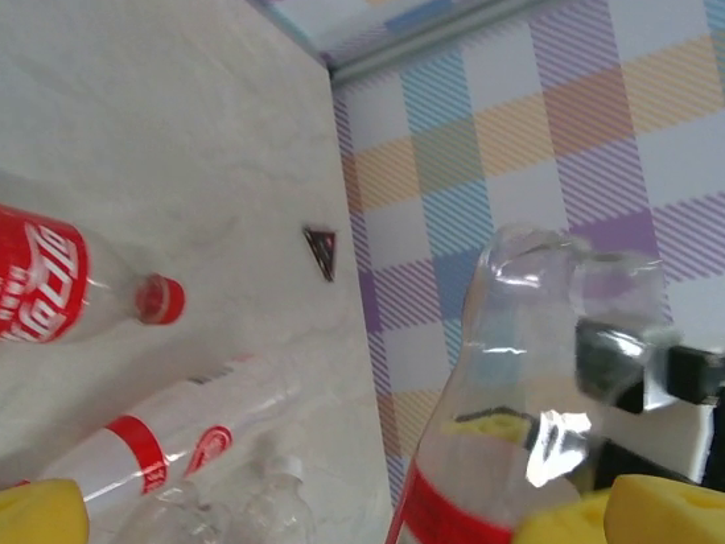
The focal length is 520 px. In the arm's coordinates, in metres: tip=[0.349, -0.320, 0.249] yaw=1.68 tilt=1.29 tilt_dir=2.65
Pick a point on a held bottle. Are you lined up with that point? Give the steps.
Held bottle: pixel (493, 518)
Where the gripper would land if lowered vertically: left of the picture
Offset right in the picture ≈ 0.117 m
Offset up in the picture ≈ 0.004 m
Picture right, in the arm's axes = (cos(yaw), sin(yaw)) = (cos(1.68), sin(1.68)) = (-0.109, 0.994)
Picture up, in the arm's axes = (-sin(yaw), cos(yaw)) = (-0.994, -0.109)
Move = offset right × picture right + offset up × picture up = 0.117 × (-0.109, 0.994) + 0.004 × (-0.994, -0.109) = (-0.017, 0.116) m
New position = tip + move = (0.349, -0.320) + (-0.017, 0.116) = (0.332, -0.204) m
Distance to move = √((-0.017)² + 0.116²) = 0.117 m
Lined up (within 0.02 m)? 0.117 ≥ 0.02, so no
